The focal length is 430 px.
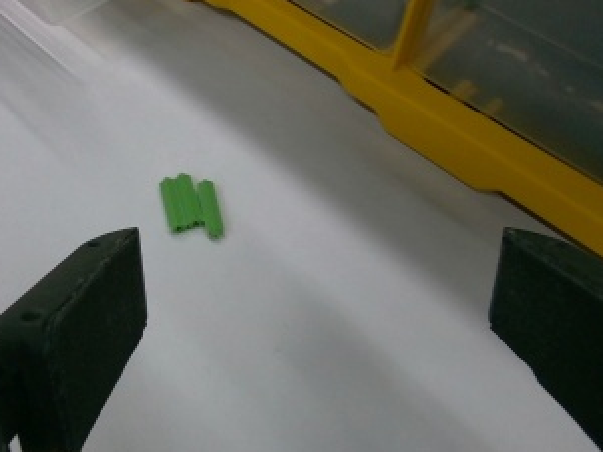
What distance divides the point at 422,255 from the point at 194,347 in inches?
3.61

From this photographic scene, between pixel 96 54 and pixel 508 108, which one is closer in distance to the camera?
pixel 508 108

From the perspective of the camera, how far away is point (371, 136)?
0.658 feet

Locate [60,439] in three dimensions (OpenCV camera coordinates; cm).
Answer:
(-3.7, 3.2, 6.4)

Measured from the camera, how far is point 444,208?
182 millimetres

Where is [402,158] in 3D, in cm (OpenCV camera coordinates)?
(4.5, -3.0, 19.5)

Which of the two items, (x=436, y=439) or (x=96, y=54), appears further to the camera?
(x=96, y=54)

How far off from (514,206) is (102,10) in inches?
9.26

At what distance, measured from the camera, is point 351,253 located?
168 mm

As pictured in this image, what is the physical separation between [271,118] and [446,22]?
0.082 meters

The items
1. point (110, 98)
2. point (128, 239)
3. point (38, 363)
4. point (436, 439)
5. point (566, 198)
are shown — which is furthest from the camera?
point (110, 98)

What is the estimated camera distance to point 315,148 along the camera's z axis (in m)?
0.194

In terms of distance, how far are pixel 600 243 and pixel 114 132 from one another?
0.200 meters

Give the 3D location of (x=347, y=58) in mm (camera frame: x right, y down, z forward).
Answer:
(20, -74, 193)

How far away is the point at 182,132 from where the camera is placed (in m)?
0.193

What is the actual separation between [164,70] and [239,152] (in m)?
0.066

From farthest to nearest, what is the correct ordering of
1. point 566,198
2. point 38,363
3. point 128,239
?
point 566,198
point 128,239
point 38,363

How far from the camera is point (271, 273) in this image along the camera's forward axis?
0.161 meters

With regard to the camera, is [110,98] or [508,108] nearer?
[508,108]

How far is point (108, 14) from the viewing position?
0.765 feet

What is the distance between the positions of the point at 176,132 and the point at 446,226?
124 mm

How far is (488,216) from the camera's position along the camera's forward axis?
0.597 feet

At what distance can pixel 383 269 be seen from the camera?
0.542 feet
